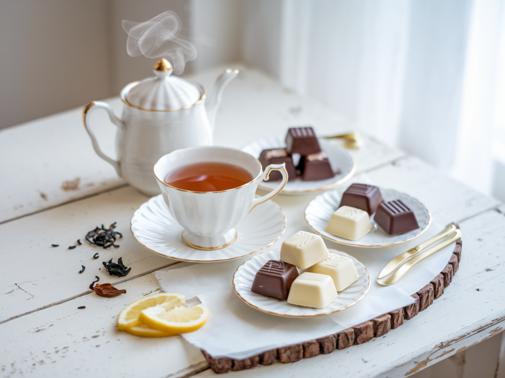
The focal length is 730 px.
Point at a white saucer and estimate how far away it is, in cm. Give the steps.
Position in the image: (176, 248)
Opposite edges: (132, 232), (282, 233)
Span in pixels = sqrt((282 - 132)^2 + (233 - 232)^2) = 150 px
Real span ≈ 15.0 cm
Distance = focal length * real span / span in pixels = 730 * 15.0 / 150 = 73.0 cm
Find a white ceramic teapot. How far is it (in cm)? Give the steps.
Position in the image: (158, 122)
Opposite edges: (109, 162), (235, 69)
Span in pixels = sqrt((235 - 109)^2 + (162 - 69)^2) = 157 px
Real span ≈ 16.9 cm
Distance = focal length * real span / span in pixels = 730 * 16.9 / 157 = 78.6 cm
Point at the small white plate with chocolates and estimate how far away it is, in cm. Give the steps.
Position in the image: (301, 279)
Opposite edges: (233, 280), (369, 277)
Span in pixels = sqrt((369 - 233)^2 + (280 - 277)^2) = 136 px
Real span ≈ 12.0 cm
Distance = focal length * real span / span in pixels = 730 * 12.0 / 136 = 64.4 cm
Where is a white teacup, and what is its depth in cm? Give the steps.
Position in the image: (212, 205)
Opposite edges: (169, 208), (286, 173)
Span in pixels = sqrt((286 - 169)^2 + (208 - 173)^2) = 122 px
Real span ≈ 11.7 cm
Distance = focal length * real span / span in pixels = 730 * 11.7 / 122 = 70.0 cm
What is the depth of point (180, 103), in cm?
77.8
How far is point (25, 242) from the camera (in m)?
0.75
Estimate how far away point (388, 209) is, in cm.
72.5
